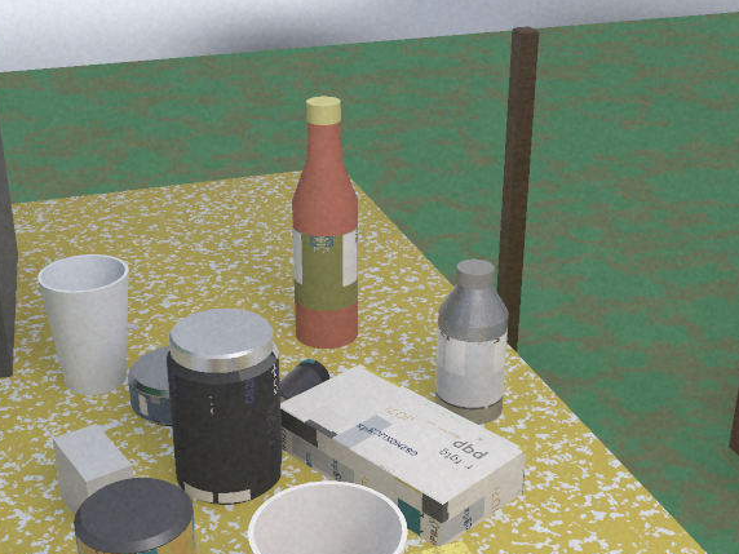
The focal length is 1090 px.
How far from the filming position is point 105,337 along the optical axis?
0.924 metres

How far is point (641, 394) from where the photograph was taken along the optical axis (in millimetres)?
2491

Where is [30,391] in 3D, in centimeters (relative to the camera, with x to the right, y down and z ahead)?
(-29.7, 10.1, 95.2)

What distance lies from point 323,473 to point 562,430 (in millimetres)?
205

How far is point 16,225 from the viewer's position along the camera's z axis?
1.288m

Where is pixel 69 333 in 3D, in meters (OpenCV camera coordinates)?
(-0.253, 0.048, 0.916)

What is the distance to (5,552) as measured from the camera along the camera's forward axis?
0.762 metres

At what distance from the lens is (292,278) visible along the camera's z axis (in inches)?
45.69

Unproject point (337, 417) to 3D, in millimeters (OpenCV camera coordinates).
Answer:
(-25, 109, 845)

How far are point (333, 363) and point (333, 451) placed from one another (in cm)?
18.4

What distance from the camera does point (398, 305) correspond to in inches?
43.49

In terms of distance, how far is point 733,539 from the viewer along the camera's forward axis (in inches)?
80.19

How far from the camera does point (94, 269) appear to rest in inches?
37.86

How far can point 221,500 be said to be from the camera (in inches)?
31.58

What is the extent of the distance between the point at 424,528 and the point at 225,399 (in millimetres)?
167
